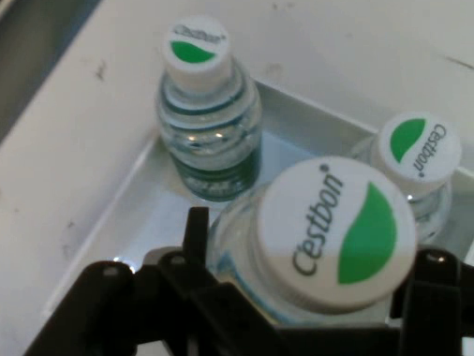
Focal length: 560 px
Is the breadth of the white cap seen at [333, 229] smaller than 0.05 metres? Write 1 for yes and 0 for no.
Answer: 1
